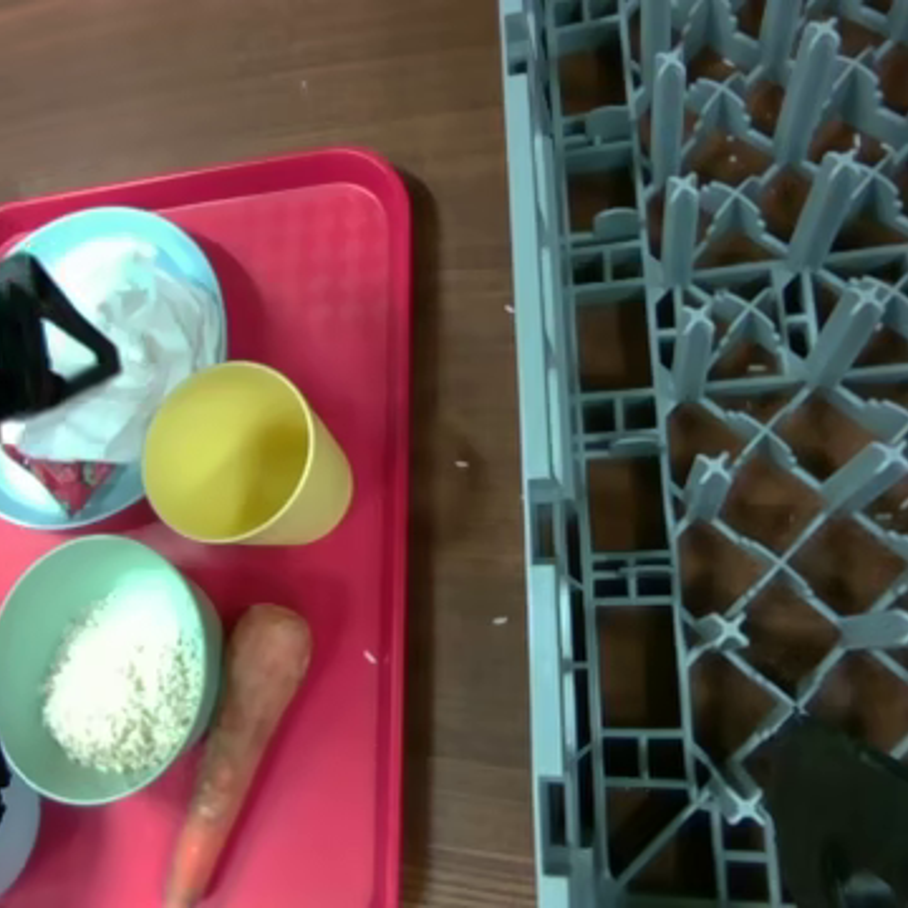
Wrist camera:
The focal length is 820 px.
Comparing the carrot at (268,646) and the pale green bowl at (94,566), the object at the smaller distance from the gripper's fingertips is the carrot.
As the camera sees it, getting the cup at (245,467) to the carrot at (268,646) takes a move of 15 mm right, 77 mm down and 34 mm back.
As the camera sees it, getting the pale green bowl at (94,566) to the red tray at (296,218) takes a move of 93 mm right, 183 mm up and 51 mm forward.
